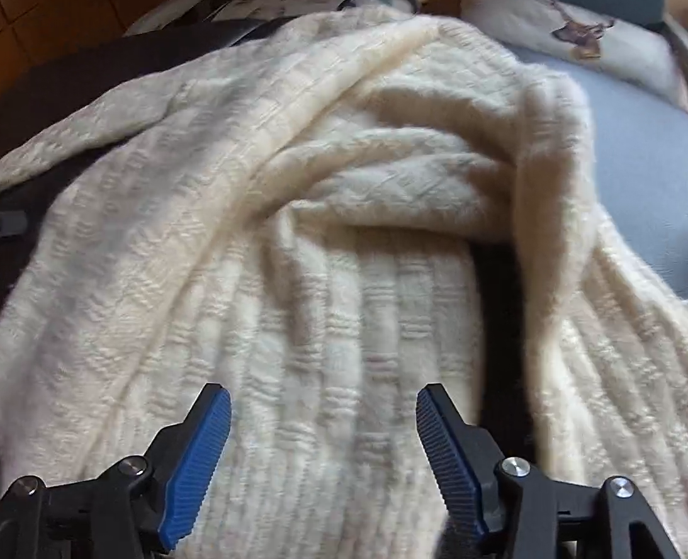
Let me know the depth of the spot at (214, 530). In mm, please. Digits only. 134
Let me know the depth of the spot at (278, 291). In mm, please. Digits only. 191
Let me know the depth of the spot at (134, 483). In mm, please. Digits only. 63
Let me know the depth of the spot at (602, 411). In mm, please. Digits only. 150
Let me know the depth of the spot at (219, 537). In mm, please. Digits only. 132
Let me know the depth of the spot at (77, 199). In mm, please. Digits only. 230
